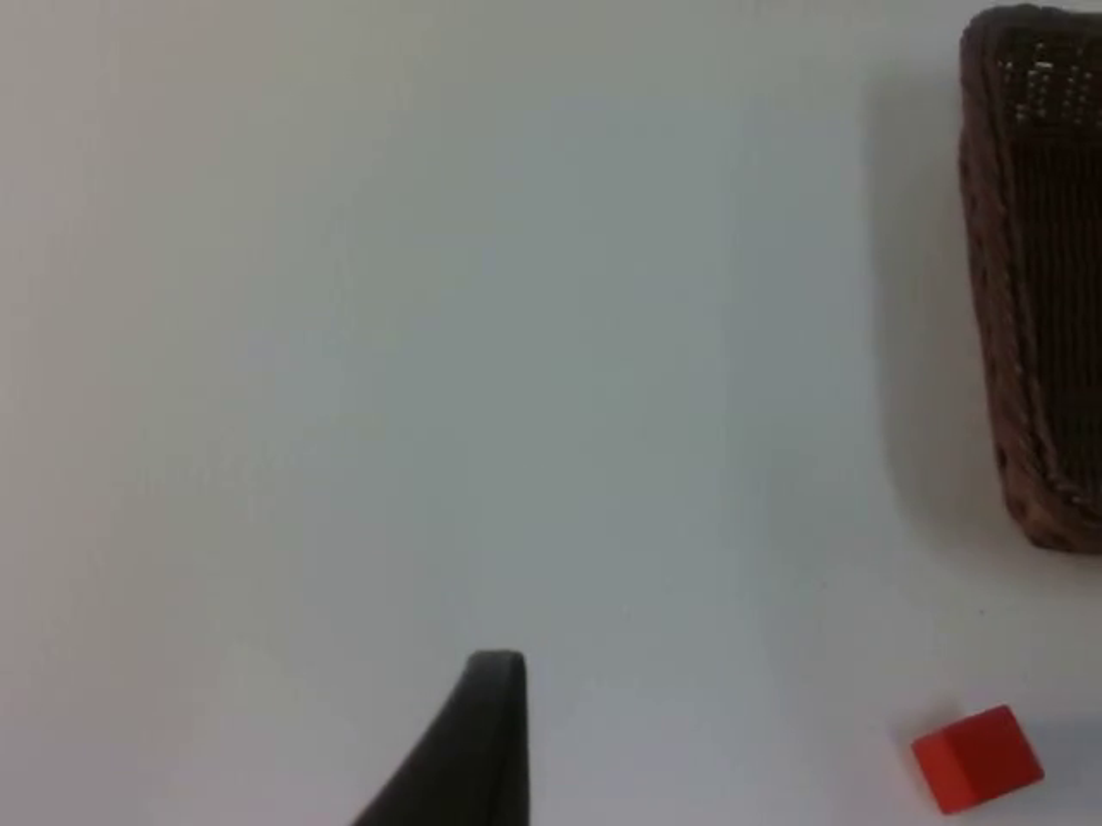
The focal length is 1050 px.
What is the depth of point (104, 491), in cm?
42.9
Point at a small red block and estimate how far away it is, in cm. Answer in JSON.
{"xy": [973, 761], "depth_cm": 37.6}
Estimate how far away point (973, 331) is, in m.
0.507
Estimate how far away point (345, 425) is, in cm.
45.3
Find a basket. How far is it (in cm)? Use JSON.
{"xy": [1030, 61], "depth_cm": 52.6}
